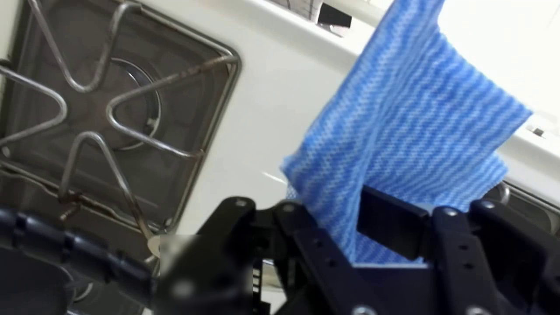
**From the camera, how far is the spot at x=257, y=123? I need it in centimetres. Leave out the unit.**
33

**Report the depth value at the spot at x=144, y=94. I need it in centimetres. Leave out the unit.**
30

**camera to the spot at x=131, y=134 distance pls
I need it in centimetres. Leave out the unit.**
30

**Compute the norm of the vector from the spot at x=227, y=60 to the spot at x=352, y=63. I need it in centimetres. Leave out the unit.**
12

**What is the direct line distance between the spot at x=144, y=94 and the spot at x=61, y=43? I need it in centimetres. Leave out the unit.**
12

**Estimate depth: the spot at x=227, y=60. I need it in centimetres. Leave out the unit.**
29

